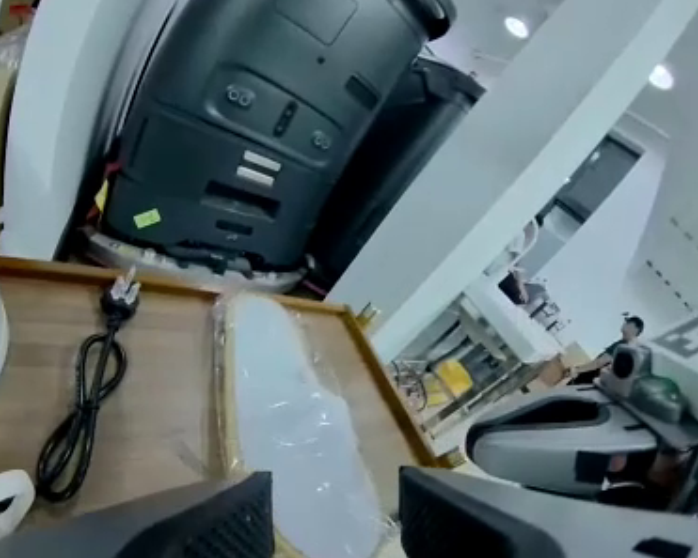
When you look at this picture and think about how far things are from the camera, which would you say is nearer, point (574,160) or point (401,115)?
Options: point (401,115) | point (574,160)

point (574,160)

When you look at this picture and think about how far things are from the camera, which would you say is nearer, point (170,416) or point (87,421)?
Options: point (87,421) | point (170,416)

point (87,421)

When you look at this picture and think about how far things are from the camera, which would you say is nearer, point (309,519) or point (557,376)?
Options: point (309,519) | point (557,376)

point (309,519)

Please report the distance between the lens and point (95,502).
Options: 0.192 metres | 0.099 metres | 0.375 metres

0.099 metres

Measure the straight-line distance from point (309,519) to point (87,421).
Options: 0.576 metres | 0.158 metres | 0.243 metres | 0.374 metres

0.158 metres

